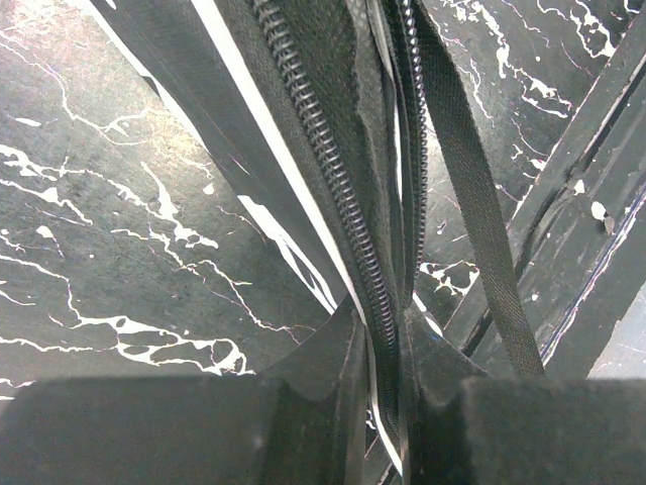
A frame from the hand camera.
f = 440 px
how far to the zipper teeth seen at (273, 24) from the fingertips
9.7 centimeters
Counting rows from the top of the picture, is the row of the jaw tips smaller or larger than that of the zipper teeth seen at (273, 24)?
larger
